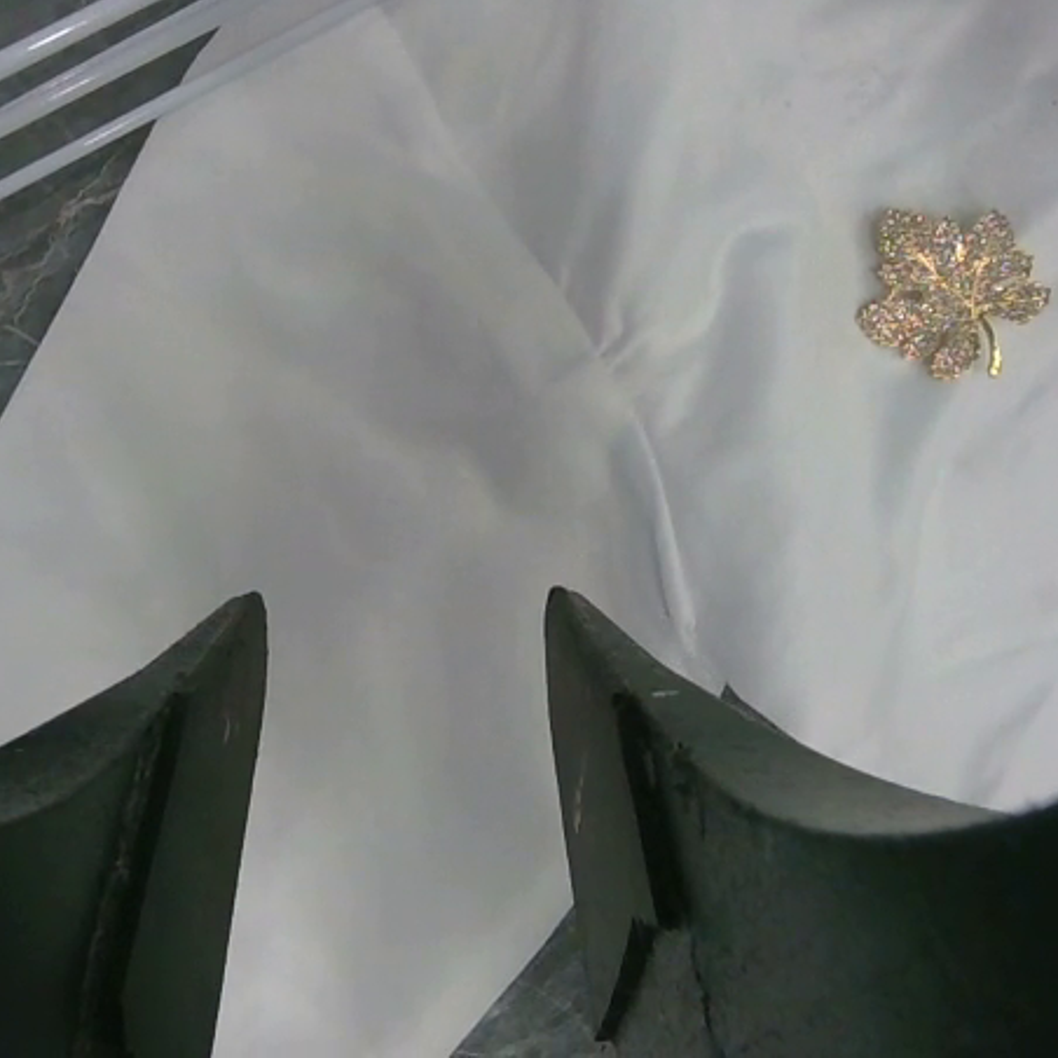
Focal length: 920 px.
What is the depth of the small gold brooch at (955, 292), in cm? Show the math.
Actual size ~ 4.2 cm
Endpoints: (879, 275), (1041, 312)
Apparent size = sqrt((1041 - 879)**2 + (312 - 275)**2) = 166 px
Depth = focal length * actual size / apparent size = 920 * 4.2 / 166 = 23.3 cm
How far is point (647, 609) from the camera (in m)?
0.22
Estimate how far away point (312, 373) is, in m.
0.22
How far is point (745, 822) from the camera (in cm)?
6.2
